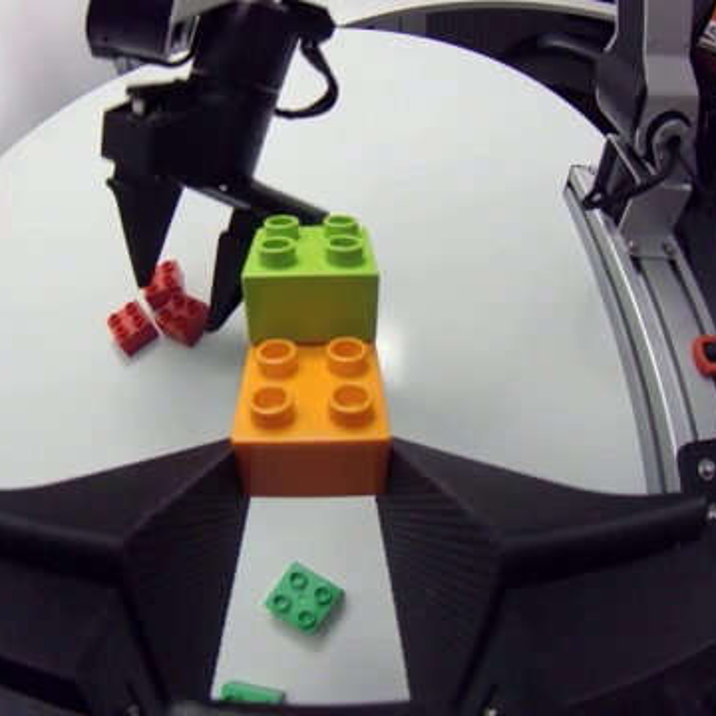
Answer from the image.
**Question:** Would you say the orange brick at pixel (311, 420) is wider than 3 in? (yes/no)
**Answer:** No

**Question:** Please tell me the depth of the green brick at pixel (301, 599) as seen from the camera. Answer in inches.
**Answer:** 8.2 in

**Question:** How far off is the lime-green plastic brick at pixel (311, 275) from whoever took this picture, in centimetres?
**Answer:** 10.1 cm

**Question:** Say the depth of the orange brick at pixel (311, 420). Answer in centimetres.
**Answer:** 9.1 cm

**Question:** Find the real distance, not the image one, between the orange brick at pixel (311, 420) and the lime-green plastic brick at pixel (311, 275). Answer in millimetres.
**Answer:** 32 mm

